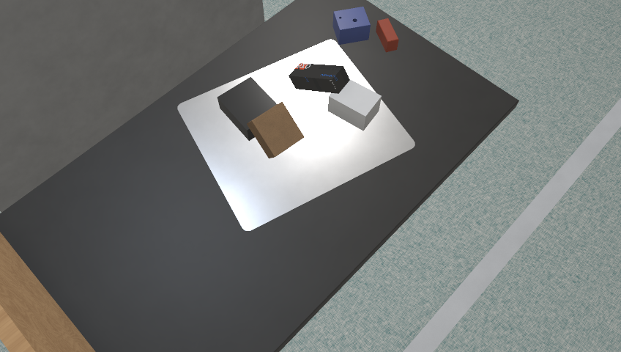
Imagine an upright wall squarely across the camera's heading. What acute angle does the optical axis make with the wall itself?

Approx. 29°.

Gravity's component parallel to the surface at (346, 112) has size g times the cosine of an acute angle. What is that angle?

Approx. 0°.

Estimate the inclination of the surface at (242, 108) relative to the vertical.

Approx. 90°.

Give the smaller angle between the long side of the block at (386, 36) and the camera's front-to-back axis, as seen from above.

Approx. 16°.

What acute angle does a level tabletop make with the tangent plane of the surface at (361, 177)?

Approx. 1°.

